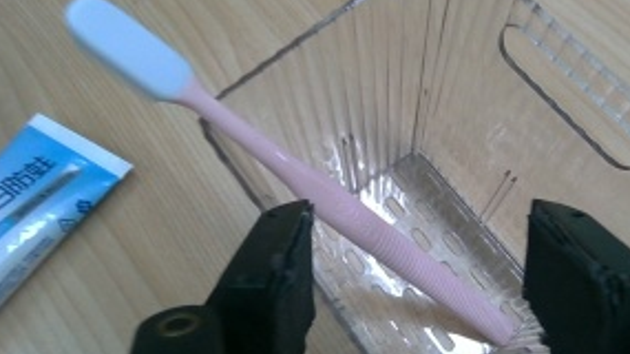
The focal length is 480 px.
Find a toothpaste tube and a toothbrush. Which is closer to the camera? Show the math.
Toothpaste tube: at (54, 173), depth ≈ 22.4 cm
Toothbrush: at (109, 32), depth ≈ 10.8 cm
Depths: 10.8 < 22.4
Closer: toothbrush
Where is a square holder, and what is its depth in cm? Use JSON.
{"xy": [436, 96], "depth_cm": 19.2}
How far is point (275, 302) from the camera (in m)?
0.072
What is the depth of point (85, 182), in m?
0.223
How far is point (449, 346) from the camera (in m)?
0.207
